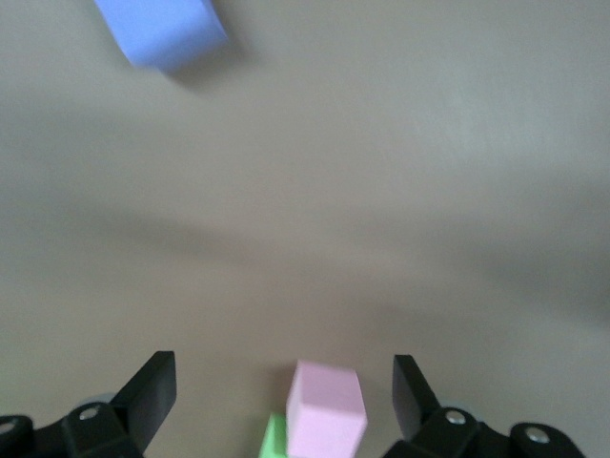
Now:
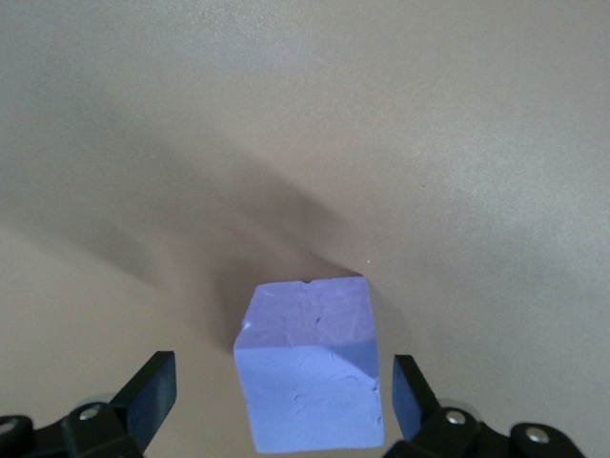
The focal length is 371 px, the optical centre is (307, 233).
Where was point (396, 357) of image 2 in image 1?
on the gripper
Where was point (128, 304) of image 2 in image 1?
[33, 49]
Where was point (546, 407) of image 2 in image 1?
[372, 27]
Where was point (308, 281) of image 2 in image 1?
out of view
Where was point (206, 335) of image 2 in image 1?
[99, 56]
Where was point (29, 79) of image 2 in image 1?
out of view
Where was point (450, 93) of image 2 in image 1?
out of view
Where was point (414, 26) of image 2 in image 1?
out of view
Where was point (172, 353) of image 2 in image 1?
on the gripper
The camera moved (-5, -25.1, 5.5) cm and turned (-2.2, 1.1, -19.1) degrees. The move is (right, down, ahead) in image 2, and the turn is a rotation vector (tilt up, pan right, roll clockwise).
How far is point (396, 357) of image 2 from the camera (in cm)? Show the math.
In image 1: it moves with the camera, so can't triangulate
Depth by eye: about 14.7 cm
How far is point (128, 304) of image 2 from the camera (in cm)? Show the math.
In image 1: (33, 49)
Lens distortion: small
Corrected for the turn = (33, 49) rotated by (2.2, -1.1, 19.1) degrees = (96, -56)
Disparity in y = -56 - 304 = -360 px
Pixels from centre = -56 - 233 = -289 px
Depth = (focal length * move down - pixels from centre * move ahead) / disparity = (371 * (-25.1) - (-289) * 5.5) / (-360) = (-9312.1 - (-1589.5)) / (-360) = -7722.6 / (-360) = 21.5 cm
